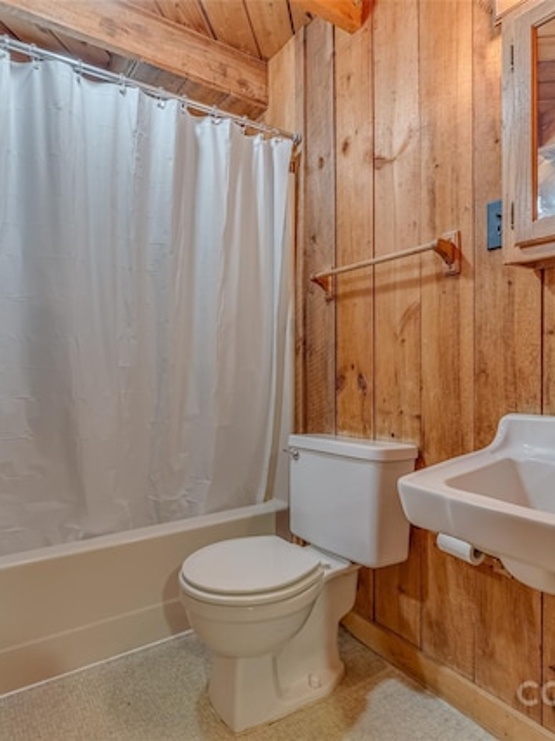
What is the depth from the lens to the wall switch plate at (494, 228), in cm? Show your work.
Opposite edges: (493, 200), (493, 250)
Real span across the view ≈ 13.2 cm
Apparent span = 250 - 200 = 50 px
Focal length ≈ 460 px
Distance = focal length * real span / apparent span = 460 * 13.2 / 50 = 121.4 cm
